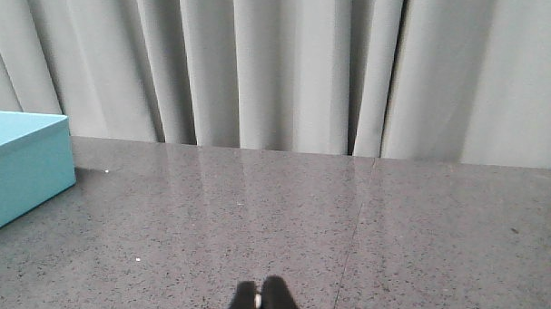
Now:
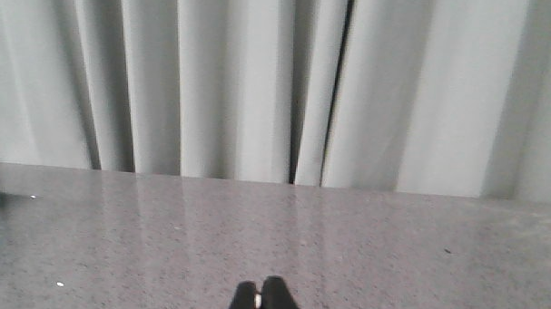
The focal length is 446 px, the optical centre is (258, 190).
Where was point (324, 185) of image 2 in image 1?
[384, 156]
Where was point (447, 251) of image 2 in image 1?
[515, 231]
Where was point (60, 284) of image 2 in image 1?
[138, 259]
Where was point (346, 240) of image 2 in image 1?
[407, 218]
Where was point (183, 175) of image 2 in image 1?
[243, 147]
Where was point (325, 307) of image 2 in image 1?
[385, 290]
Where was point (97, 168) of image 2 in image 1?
[162, 140]
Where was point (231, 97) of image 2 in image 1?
[289, 68]
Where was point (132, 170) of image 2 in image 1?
[194, 143]
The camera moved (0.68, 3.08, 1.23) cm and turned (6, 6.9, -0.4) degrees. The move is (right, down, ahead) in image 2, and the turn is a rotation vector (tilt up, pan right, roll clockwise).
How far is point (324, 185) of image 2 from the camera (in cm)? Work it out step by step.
Same point in image 1: (384, 156)
Lens distortion: small
Without the rotation = (384, 156) rotated by (-6, -6.9, 0.4) degrees = (327, 204)
Disparity in y = 204 - 185 = 19 px
Pixels from centre = 204 - 190 = 14 px
Depth = (focal length * move down - pixels from centre * move ahead) / disparity = (446 * 3.08 - 14 * 1.23) / 19 = (1373.68 - 17.22) / 19 = 1356.46 / 19 = 71.4 cm
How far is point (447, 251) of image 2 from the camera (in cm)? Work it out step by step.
Same point in image 1: (515, 231)
Lens distortion: small
Without the rotation = (515, 231) rotated by (-6, -6.9, 0.4) degrees = (450, 276)
Disparity in y = 276 - 251 = 25 px
Pixels from centre = 276 - 190 = 86 px
Depth = (focal length * move down - pixels from centre * move ahead) / disparity = (446 * 3.08 - 86 * 1.23) / 25 = (1373.68 - 105.78) / 25 = 1267.9 / 25 = 50.7 cm
